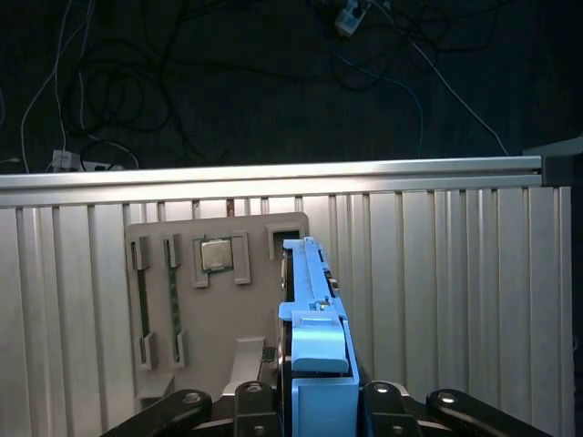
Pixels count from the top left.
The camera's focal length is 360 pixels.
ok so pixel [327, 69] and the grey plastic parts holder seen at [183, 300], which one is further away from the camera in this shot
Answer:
Pixel [327, 69].
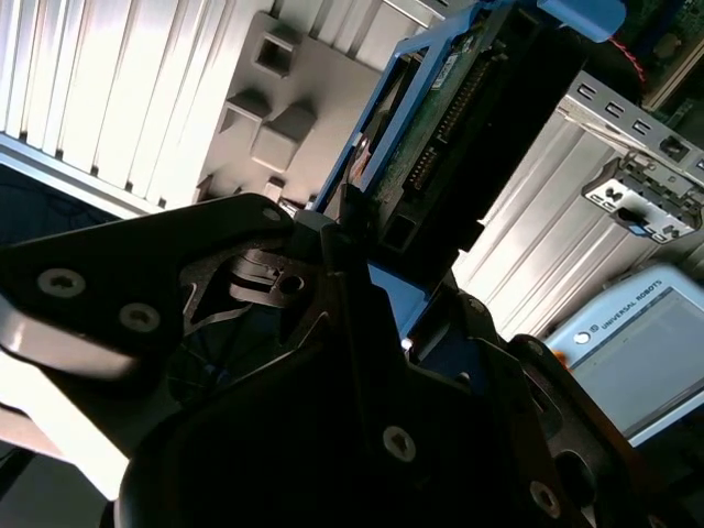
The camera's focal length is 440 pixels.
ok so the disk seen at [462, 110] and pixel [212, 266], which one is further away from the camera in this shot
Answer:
The disk seen at [462, 110].
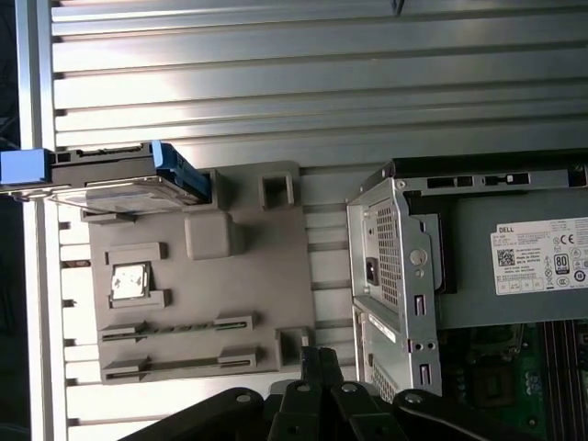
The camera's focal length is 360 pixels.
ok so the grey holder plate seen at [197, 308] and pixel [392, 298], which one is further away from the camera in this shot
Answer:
The grey holder plate seen at [197, 308].
